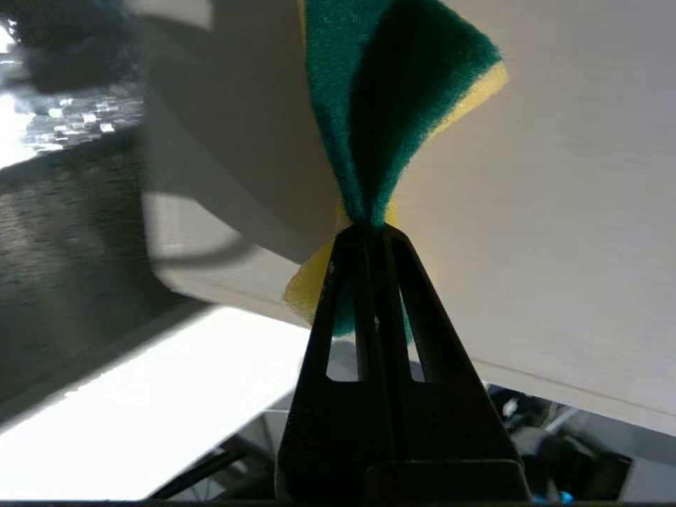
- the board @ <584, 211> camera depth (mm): 142
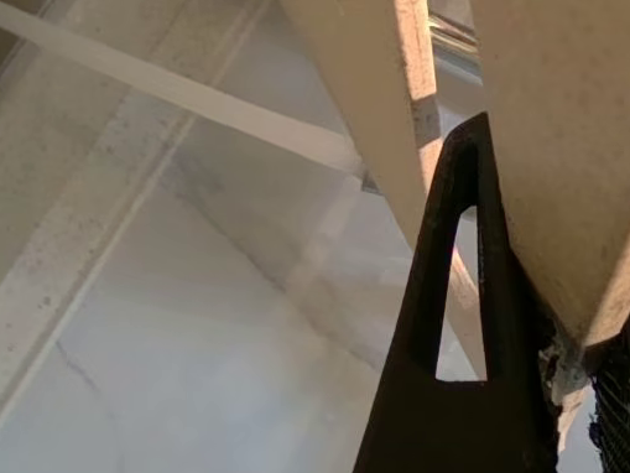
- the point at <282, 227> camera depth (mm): 528
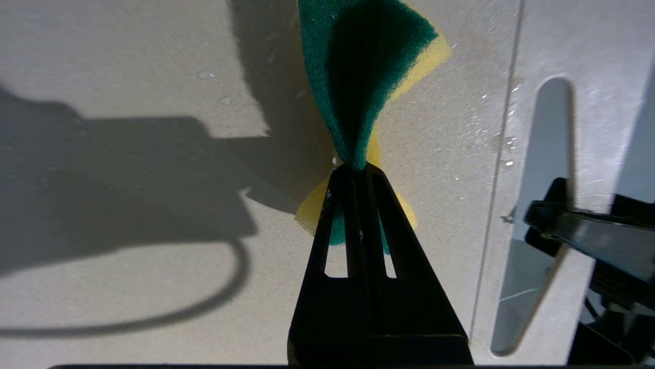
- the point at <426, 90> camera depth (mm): 160
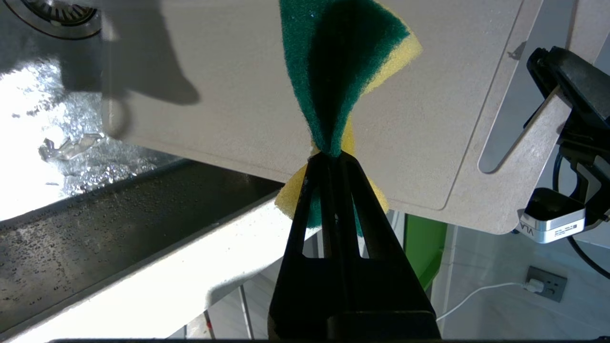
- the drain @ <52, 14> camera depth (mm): 401
